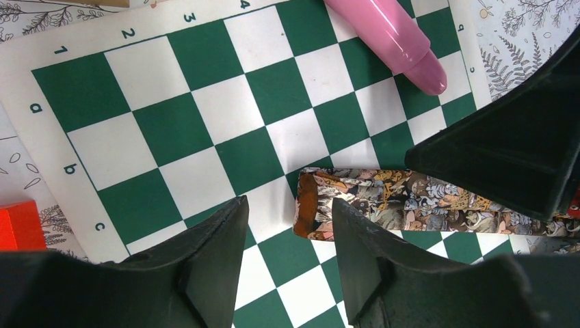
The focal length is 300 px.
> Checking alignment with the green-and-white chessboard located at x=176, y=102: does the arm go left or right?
left
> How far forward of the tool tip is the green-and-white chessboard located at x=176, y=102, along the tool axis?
6.7 centimetres
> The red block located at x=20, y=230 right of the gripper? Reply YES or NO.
NO
